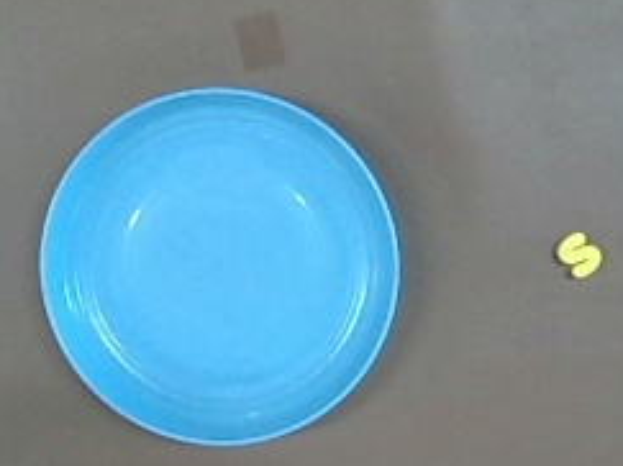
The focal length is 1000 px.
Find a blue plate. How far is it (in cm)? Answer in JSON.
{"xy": [219, 247], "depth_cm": 56.8}
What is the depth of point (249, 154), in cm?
56.1
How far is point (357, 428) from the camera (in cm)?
58.3
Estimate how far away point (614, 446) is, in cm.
58.2
